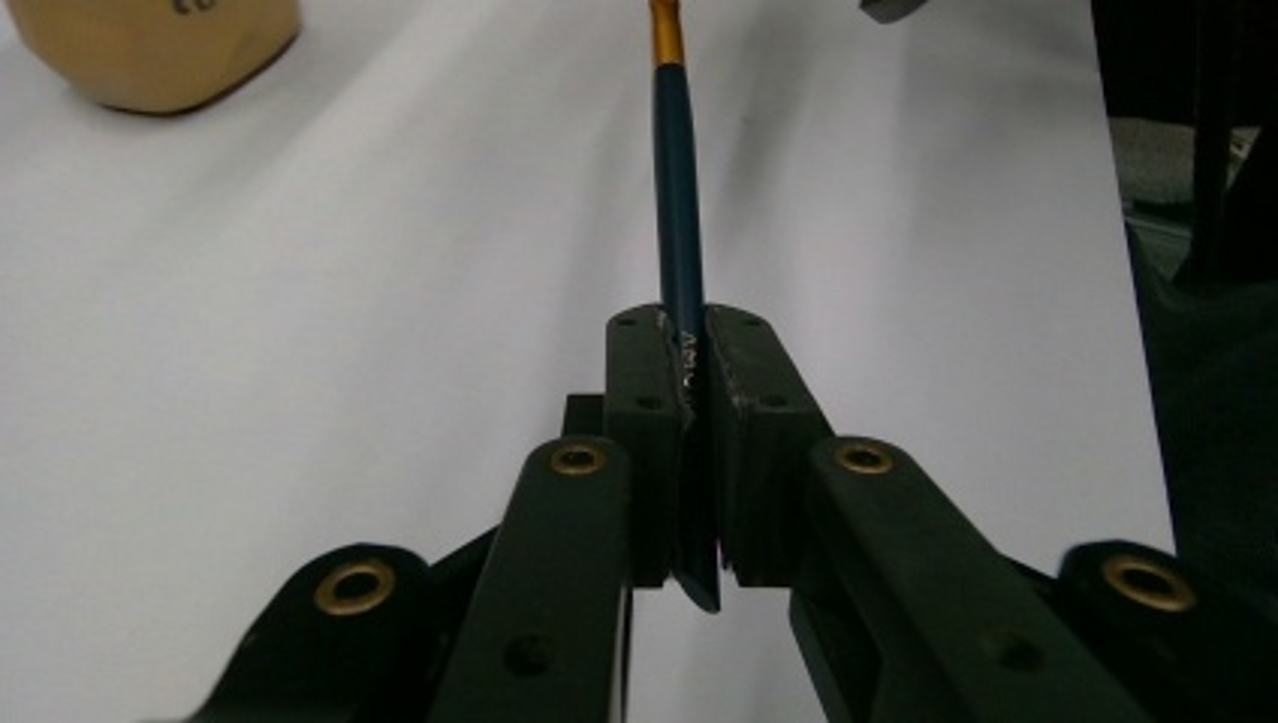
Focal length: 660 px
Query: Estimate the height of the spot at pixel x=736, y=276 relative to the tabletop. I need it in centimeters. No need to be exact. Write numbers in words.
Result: zero centimetres
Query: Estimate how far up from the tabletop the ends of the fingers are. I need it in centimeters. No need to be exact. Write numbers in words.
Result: four centimetres
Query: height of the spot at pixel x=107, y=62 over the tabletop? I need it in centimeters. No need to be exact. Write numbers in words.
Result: two centimetres
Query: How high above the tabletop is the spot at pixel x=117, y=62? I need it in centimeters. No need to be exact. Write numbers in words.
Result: two centimetres
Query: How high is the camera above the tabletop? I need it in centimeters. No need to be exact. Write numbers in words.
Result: fourteen centimetres
